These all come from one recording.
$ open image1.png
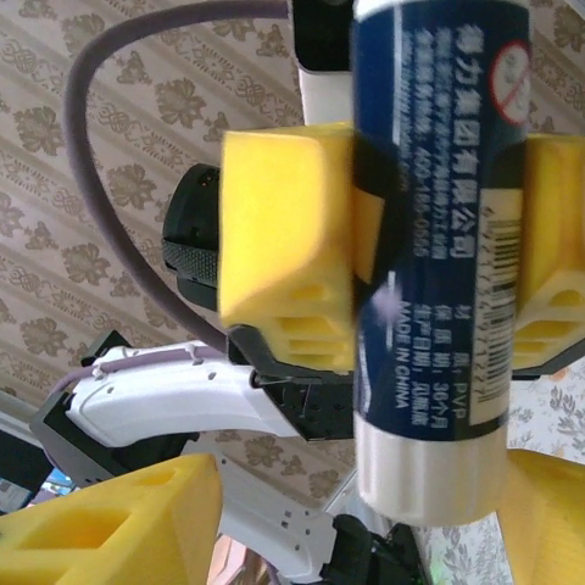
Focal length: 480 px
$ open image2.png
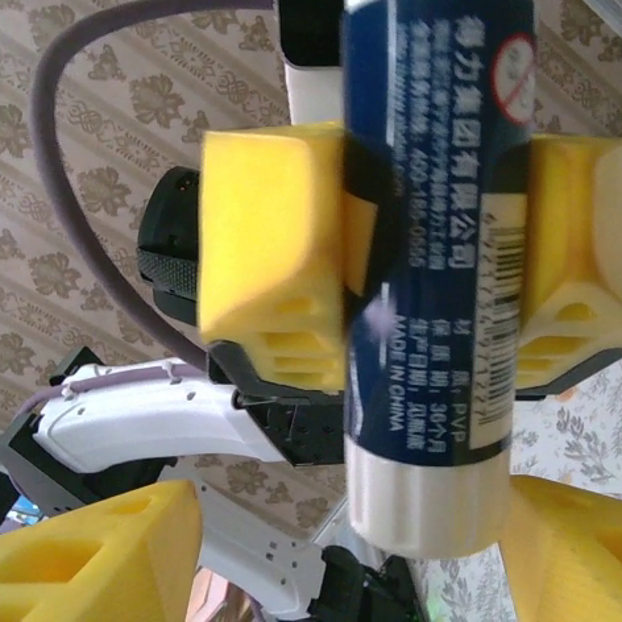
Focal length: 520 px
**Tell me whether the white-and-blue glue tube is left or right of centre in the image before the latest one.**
Right.

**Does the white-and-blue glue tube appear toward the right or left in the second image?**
Right.

